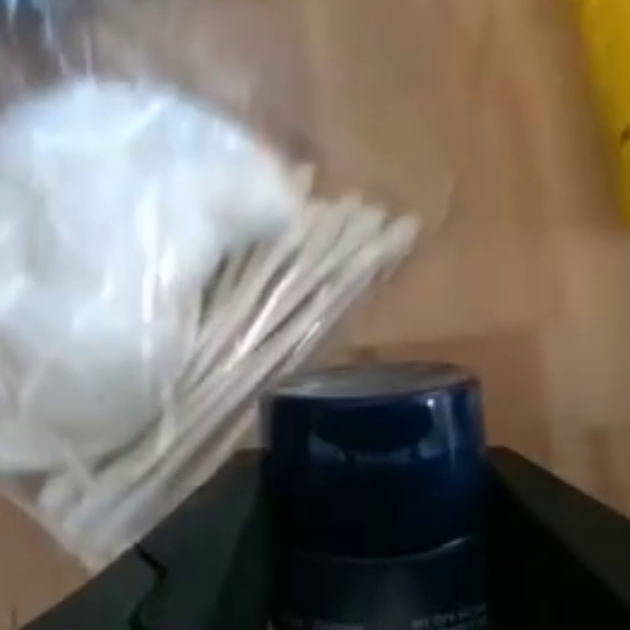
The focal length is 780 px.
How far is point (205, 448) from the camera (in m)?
0.130
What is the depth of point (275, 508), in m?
0.092
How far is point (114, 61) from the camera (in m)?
0.143
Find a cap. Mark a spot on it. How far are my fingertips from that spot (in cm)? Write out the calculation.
Where the fingertips would meet: at (384, 472), depth ≈ 10.9 cm
Cap: at (371, 426), depth ≈ 8.5 cm
Ahead = object depth − fingertip depth = 8.5 − 10.9 = -2.4 cm
Right of the fingertips ≈ -0.4 cm
Down from the fingertips ≈ -0.9 cm
Total distance = √(ahead² + right² + down²) = √((-2.4)² + (-0.4)² + (-0.9)²) = 2.6 cm
